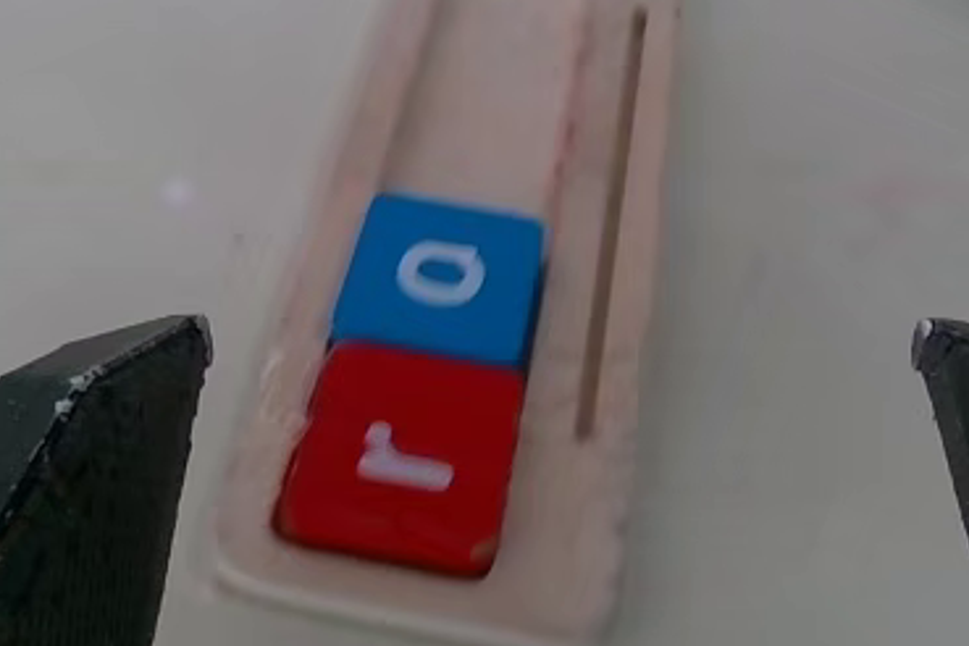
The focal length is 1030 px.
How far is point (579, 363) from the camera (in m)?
0.157
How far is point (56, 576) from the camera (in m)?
0.068
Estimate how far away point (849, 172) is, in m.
0.185
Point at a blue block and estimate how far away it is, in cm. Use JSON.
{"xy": [445, 277], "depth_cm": 16.3}
